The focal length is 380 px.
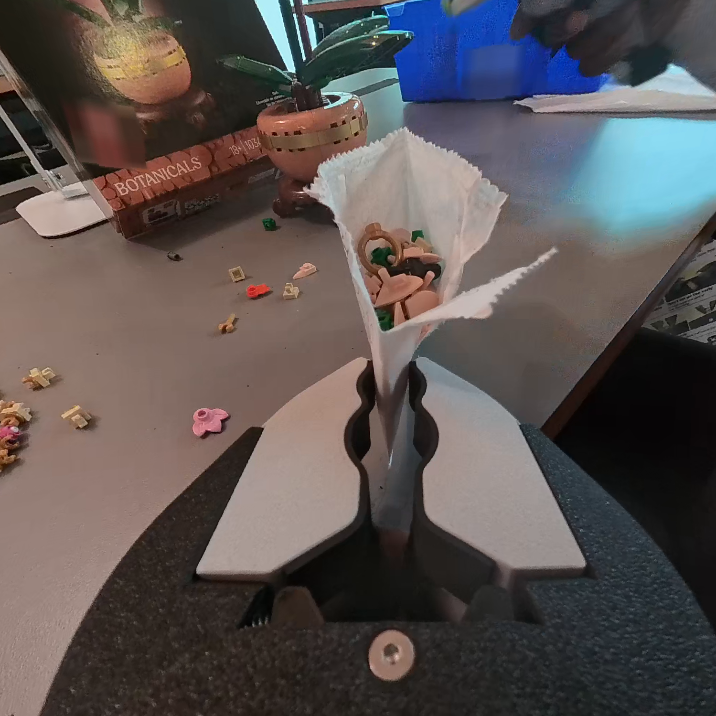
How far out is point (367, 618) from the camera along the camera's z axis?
0.110 m

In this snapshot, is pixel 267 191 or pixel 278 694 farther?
pixel 267 191

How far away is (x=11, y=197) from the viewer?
53.7 centimetres

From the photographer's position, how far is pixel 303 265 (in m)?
0.269

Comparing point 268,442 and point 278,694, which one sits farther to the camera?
point 268,442

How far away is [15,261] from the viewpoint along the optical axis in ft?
1.222

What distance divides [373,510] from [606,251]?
0.208 m

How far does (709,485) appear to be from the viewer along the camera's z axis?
0.685 feet

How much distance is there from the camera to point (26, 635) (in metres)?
0.126

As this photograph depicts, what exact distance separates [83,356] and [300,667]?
0.816ft

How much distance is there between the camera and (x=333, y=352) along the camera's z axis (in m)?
0.203

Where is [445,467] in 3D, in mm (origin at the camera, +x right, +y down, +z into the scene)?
(19, 24, 80)

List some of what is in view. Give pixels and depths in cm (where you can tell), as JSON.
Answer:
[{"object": "blue bin", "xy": [470, 54]}, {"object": "dark box", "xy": [98, 54], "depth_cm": 31.1}, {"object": "white paper bag", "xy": [405, 208], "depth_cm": 16.5}]

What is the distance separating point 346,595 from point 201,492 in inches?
2.55

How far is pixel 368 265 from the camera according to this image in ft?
0.513

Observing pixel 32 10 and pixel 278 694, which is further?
pixel 32 10

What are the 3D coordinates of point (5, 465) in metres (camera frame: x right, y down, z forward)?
(-0.156, 0.050, 0.185)

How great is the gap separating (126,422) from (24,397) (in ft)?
0.240
